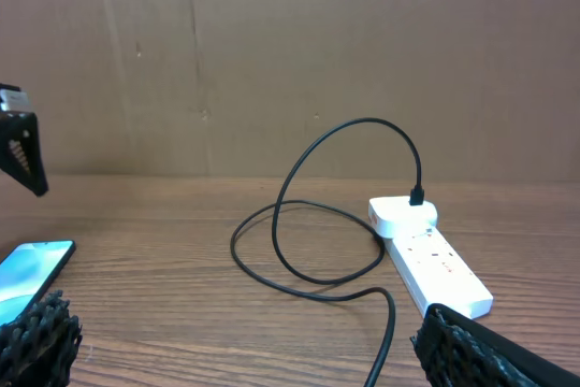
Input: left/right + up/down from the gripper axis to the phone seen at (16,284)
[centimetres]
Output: left 26.2 cm, down 17.8 cm
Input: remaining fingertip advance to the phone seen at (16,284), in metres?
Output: 0.229 m
